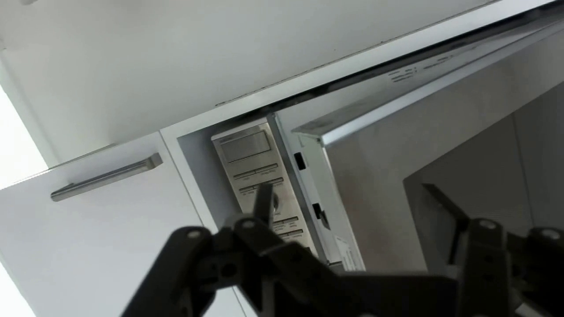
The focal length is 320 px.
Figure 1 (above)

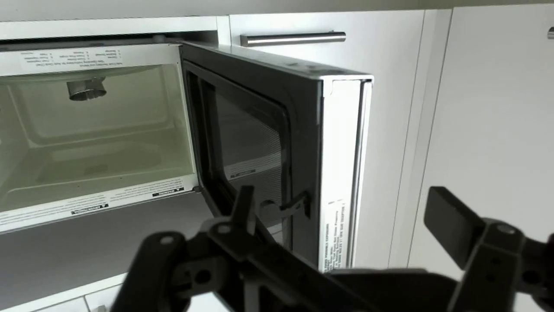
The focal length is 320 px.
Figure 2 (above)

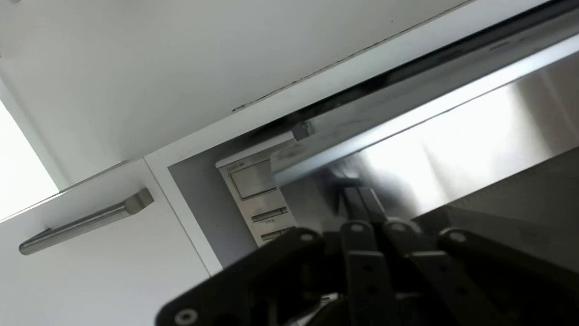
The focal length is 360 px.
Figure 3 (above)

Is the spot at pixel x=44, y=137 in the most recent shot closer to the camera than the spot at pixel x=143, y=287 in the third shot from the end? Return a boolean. false
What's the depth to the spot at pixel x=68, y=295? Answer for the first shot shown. 23.0 in
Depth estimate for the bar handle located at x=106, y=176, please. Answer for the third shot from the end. 17.6 in
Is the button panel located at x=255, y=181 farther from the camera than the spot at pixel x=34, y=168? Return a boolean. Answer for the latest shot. false
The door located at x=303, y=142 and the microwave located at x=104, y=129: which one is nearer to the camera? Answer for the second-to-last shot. the door
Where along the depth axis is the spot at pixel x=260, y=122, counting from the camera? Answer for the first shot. 16.8 in
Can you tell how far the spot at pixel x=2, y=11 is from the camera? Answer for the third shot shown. 31.0 in
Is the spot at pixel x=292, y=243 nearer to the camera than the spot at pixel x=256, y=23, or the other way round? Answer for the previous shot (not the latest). the spot at pixel x=292, y=243
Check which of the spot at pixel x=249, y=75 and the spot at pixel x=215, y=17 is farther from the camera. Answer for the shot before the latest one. the spot at pixel x=215, y=17
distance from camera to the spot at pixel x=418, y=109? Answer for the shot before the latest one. 27.9 in
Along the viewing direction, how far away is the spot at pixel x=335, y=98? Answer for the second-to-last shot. 6.9 in
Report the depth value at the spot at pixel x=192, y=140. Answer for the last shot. 12.8 in
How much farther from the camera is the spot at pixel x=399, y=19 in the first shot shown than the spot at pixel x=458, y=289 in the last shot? 23.2 in
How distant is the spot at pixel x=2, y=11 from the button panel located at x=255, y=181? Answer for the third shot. 32.4 in
